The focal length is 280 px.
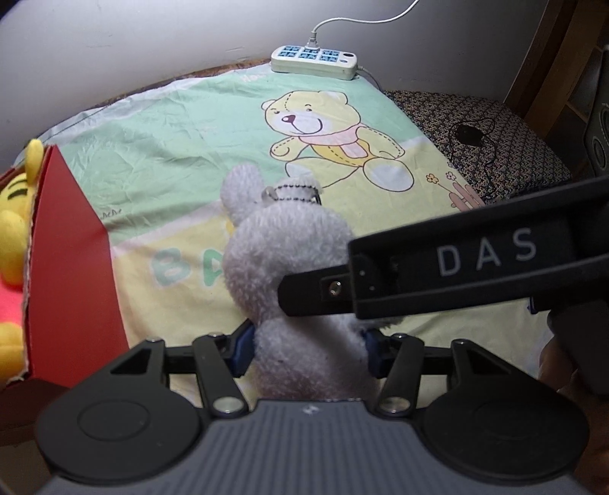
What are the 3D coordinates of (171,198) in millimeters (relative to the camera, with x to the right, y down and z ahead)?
(-160, -62, 287)

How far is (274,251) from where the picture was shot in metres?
0.127

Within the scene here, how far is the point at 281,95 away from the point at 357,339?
0.430m

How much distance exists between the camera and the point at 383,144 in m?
0.371

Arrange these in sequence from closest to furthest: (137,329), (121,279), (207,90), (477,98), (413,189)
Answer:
1. (137,329)
2. (121,279)
3. (413,189)
4. (207,90)
5. (477,98)

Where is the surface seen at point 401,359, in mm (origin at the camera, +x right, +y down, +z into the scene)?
(29, 35, 86)

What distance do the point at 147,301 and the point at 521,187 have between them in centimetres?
81.7

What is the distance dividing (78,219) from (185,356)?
0.189 m

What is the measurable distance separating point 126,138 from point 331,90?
350mm

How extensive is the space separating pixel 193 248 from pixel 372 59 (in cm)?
70.6

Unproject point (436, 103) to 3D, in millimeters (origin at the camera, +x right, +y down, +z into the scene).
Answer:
(387, -476, 747)

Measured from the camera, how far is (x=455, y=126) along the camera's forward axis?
2.233 feet

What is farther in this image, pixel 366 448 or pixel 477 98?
pixel 477 98

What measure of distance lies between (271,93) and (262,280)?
40.6cm

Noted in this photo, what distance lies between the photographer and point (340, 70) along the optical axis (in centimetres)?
45.7

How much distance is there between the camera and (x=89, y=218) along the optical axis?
205 millimetres

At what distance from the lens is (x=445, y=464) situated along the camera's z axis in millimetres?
39

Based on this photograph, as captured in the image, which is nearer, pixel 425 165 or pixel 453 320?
pixel 453 320

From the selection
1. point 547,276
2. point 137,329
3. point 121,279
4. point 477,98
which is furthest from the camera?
point 477,98

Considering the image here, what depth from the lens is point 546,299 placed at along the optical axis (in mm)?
71

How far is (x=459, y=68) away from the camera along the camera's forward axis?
73.6cm

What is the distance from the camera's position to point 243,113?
38.4cm
